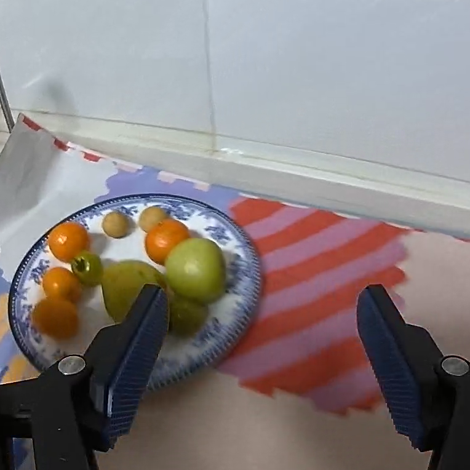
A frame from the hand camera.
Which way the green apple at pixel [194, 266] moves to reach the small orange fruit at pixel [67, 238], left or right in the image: left.
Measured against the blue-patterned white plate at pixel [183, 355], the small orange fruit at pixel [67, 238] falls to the left in the image.
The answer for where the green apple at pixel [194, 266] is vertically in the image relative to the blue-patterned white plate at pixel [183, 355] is up.
